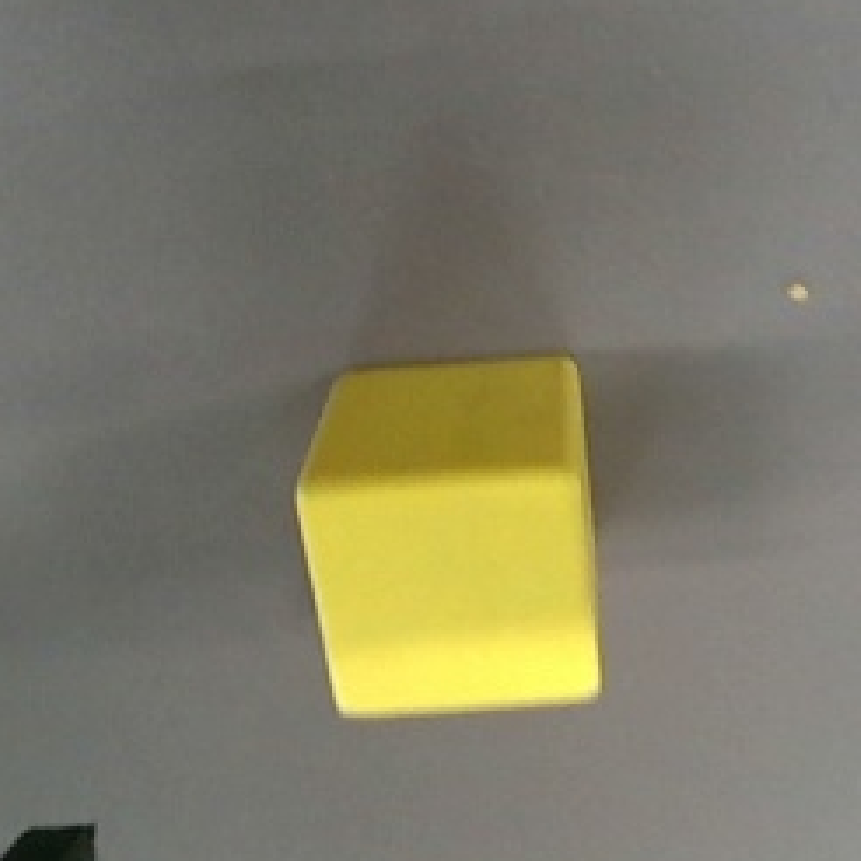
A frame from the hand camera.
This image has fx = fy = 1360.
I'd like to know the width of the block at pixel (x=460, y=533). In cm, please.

5.3 centimetres

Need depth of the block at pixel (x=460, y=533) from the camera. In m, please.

0.243 metres

